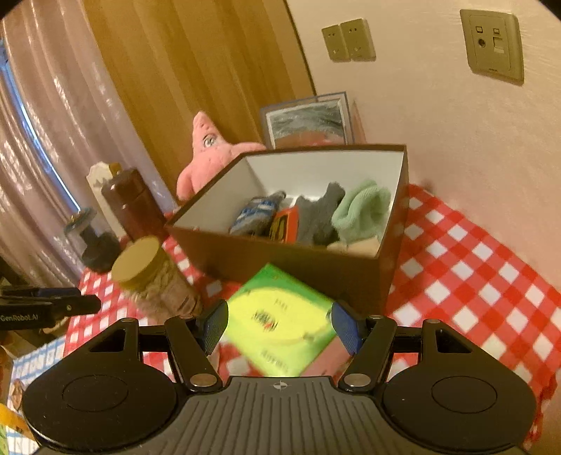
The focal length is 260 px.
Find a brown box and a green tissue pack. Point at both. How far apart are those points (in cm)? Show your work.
Brown box: at (359, 280), depth: about 25.6 cm
Green tissue pack: at (279, 321), depth: about 25.0 cm
Difference in the image plane: about 9.0 cm
Depth difference = 25.6 - 25.0 = 0.6 cm
Distance = sqrt(difference in the image plane^2 + depth difference^2) = sqrt(9.0^2 + 0.6^2) = 9.0 cm
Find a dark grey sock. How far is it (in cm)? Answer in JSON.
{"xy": [316, 229], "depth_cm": 39.1}
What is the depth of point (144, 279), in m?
0.32
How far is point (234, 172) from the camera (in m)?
0.53
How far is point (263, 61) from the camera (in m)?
0.59
